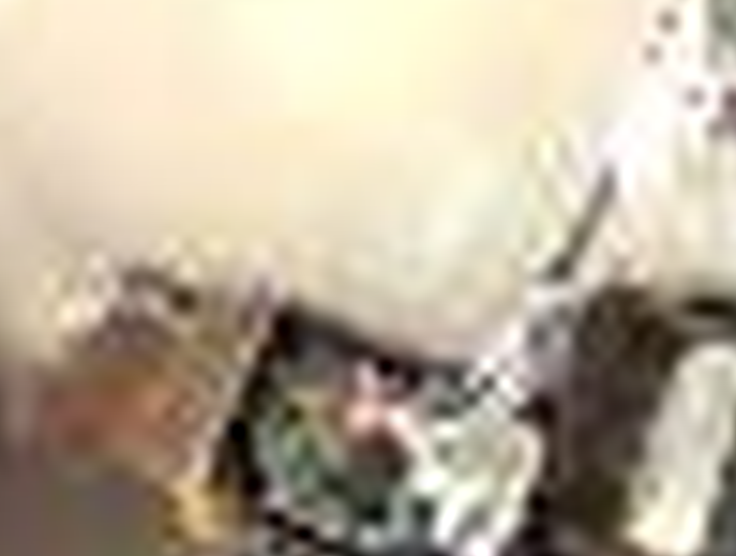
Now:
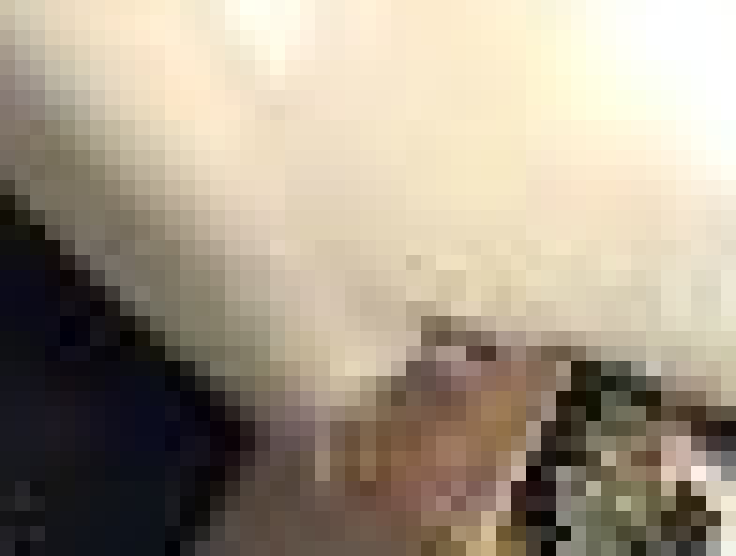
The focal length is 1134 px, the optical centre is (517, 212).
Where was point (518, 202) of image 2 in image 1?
[220, 154]
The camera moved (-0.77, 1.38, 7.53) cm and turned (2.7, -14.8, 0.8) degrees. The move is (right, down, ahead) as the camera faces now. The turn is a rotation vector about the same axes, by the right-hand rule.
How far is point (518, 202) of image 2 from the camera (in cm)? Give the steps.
In image 1: (220, 154)
Lens distortion: small
Corrected for the turn = (220, 154) rotated by (-2.7, 14.8, -0.8) degrees = (519, 211)
Parallax in y = 211 - 202 = 9 px, too small to triangulate
Depth ≈ 197.3 cm
